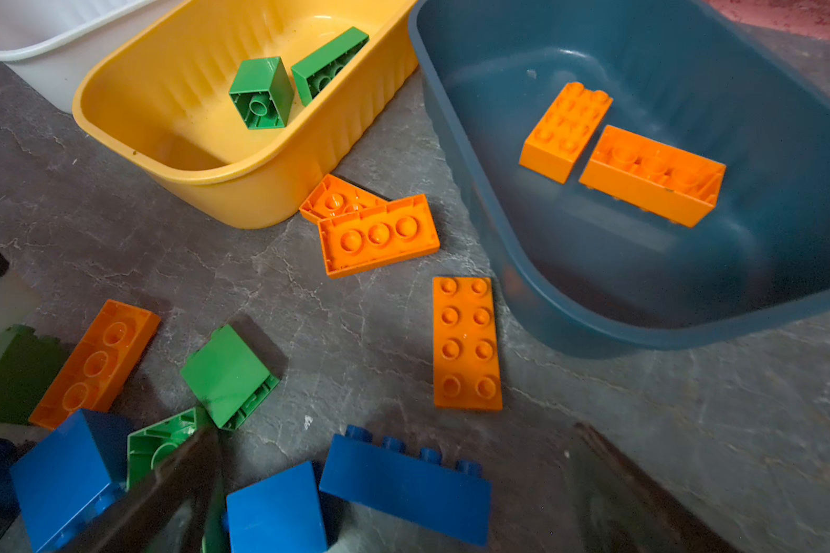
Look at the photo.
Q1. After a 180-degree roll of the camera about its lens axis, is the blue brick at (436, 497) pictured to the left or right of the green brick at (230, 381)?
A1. left

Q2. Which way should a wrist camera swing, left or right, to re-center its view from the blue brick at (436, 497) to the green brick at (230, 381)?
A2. left

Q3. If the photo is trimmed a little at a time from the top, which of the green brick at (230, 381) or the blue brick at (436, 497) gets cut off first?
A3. the green brick

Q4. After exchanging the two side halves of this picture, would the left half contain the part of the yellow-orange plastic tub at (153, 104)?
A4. no

